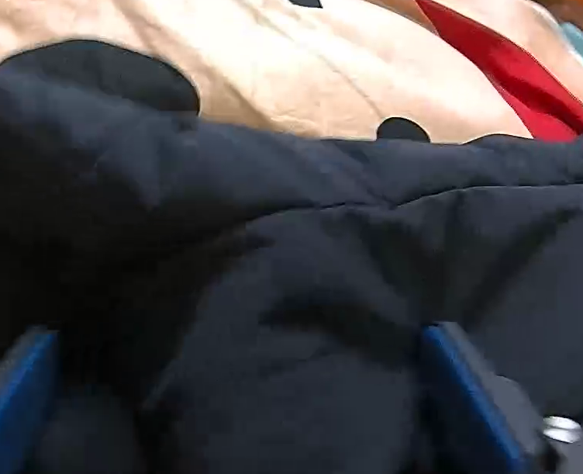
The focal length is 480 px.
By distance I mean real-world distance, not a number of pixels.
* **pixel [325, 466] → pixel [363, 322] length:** 0.034 m
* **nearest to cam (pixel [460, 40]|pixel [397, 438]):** pixel [397, 438]
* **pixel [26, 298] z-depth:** 0.111 m
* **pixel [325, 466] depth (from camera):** 0.088 m
